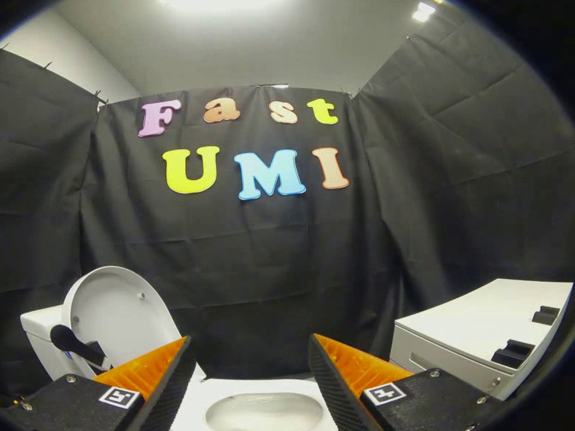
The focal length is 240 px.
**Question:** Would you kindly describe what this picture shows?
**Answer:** A gripper with orange and black fingers faces a white toilet with its lid raised, in front of black curtains bearing colorful letters, with another white object on the right.

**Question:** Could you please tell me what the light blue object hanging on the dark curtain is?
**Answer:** It is a letter M.

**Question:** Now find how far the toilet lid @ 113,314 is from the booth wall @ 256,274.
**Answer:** about 759 millimetres

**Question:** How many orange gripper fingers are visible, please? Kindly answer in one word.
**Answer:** Two

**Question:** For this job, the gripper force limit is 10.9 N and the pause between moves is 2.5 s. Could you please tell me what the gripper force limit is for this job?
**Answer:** 10.9 N

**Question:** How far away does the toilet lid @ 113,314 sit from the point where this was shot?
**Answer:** about 352 millimetres

